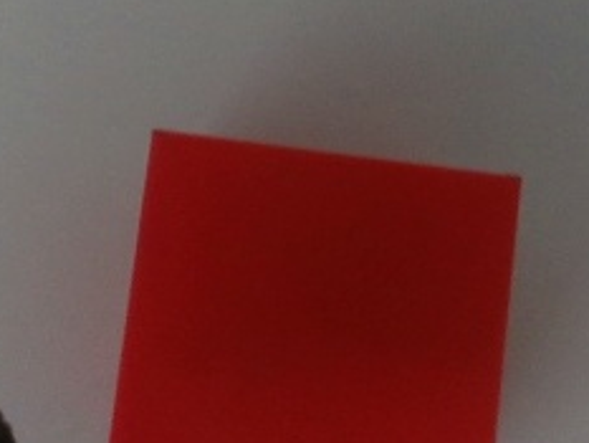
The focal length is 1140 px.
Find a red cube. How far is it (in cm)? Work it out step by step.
Pixel: (309, 388)
Endpoints: (128, 331), (500, 368)
Apparent size = √((500 - 128)² + (368 - 331)²) = 374 px
Real size ≈ 5.0 cm
Depth = focal length · real size / apparent size = 1140 · 5.0 / 374 = 15.2 cm
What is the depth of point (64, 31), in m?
0.20
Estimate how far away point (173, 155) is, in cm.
15.4
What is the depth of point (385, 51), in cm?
20.1
